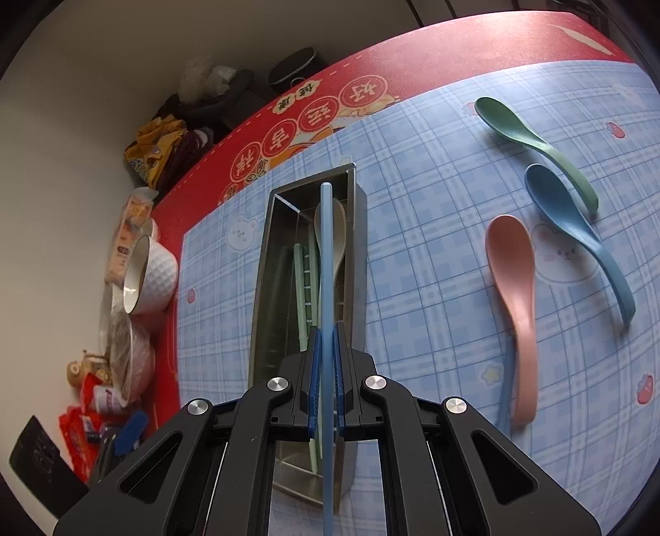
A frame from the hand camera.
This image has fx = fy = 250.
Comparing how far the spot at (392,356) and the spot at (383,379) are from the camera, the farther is the spot at (392,356).
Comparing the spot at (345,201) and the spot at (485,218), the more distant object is the spot at (345,201).
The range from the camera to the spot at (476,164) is 182 millimeters.
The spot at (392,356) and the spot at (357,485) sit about 123 millimeters from each other.
